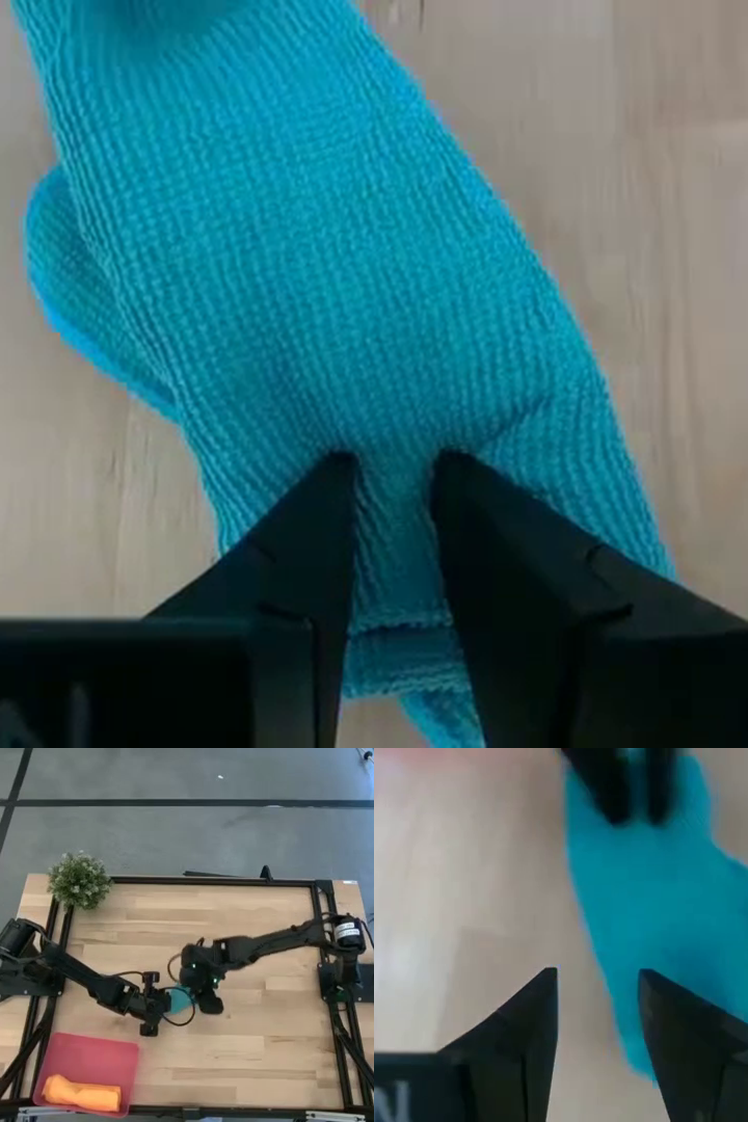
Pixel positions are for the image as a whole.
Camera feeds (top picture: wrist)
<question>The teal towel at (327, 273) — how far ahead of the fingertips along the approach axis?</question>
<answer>Around 0.5 centimeters forward.</answer>
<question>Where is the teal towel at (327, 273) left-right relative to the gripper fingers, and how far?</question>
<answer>Probably 1.1 centimeters left.</answer>
